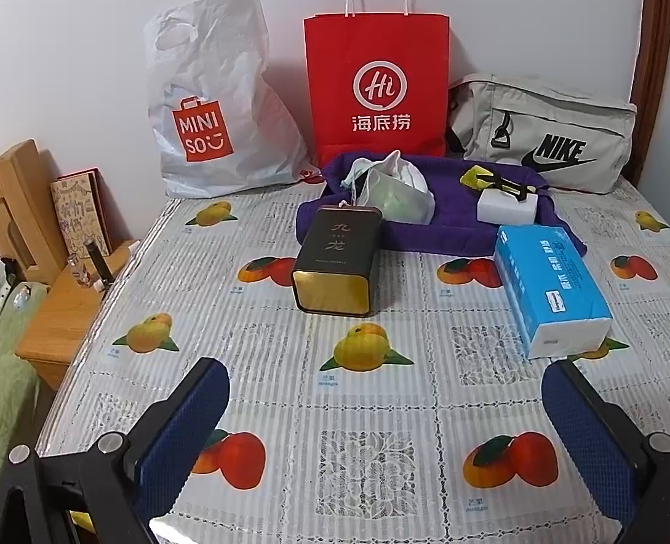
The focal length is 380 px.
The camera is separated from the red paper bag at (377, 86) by 55.0 centimeters.
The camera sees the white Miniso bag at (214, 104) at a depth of 48.8 centimeters.
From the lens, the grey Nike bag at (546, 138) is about 52.9 centimeters away.
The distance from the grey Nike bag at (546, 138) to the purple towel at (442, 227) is 28.4 centimeters.
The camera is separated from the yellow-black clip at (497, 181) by 47.9 centimeters.
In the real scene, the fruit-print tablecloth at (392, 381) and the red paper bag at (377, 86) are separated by 45.1 centimeters, point to point.
